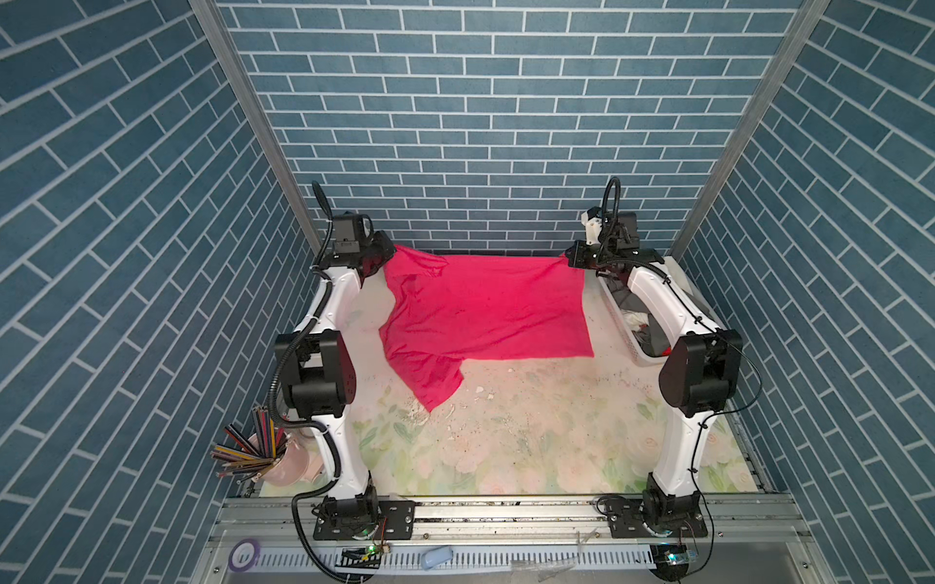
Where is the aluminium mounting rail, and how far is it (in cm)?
(735, 520), 77.0 cm
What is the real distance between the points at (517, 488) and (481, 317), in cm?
49.0
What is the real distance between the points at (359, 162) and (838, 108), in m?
1.06
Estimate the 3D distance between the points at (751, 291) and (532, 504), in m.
0.74
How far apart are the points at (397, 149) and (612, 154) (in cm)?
57.5
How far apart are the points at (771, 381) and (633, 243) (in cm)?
48.3
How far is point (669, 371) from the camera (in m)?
0.57
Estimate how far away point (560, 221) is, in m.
1.10
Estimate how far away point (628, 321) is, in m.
1.00
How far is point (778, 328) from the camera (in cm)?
81.6
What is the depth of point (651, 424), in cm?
89.4
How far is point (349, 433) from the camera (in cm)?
61.2
